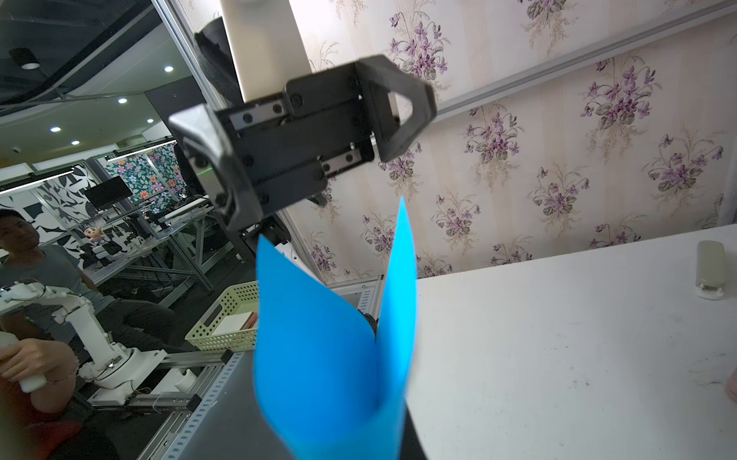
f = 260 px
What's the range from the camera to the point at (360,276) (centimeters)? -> Depth: 83.3 cm.
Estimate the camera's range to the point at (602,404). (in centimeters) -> Roughly 36.5 cm from the viewpoint.
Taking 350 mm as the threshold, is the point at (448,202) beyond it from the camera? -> yes
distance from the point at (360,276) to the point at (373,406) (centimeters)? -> approx 76.9 cm
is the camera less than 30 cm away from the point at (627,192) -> no
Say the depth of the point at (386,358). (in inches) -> Maybe 2.7 in.
